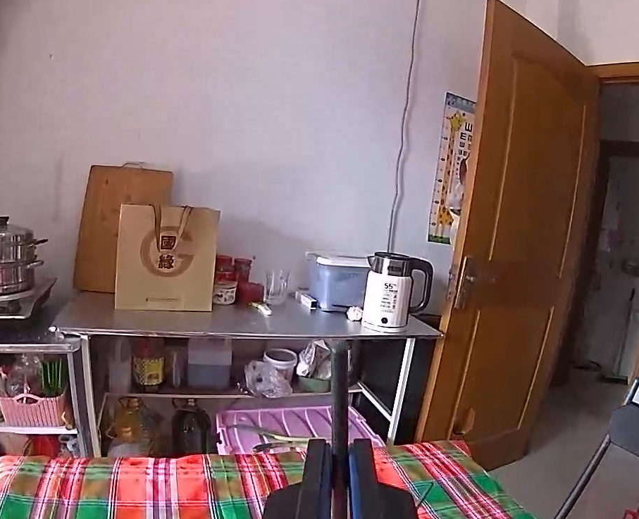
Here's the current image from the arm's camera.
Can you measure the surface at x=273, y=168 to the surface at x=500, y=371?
1.22 metres
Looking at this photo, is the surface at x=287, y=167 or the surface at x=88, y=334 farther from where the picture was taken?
the surface at x=287, y=167
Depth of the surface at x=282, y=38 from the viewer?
1.54 metres
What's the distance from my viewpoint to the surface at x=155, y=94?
1.42 metres
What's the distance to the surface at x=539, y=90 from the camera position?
1.45 metres
